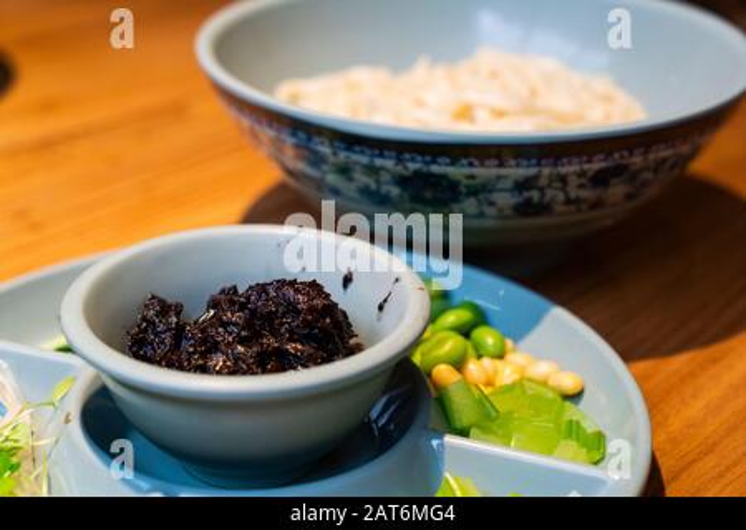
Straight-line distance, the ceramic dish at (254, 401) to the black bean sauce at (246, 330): 3.6 centimetres.
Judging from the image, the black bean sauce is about 6.3 centimetres long.
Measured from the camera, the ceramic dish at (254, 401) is 36.2 centimetres away.
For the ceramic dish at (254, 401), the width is 9.3 centimetres.
